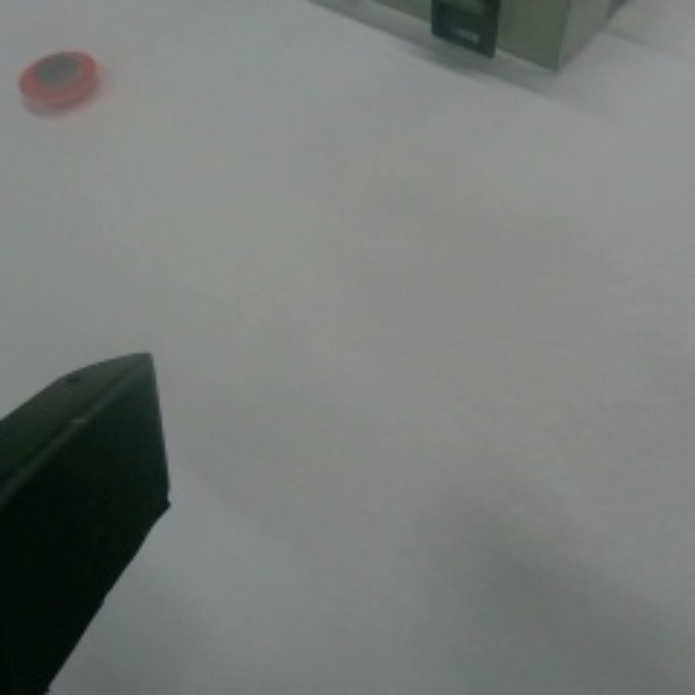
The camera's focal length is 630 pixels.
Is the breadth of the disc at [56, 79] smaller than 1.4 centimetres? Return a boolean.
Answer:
false
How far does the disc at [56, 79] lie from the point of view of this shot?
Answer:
approx. 9.4 inches
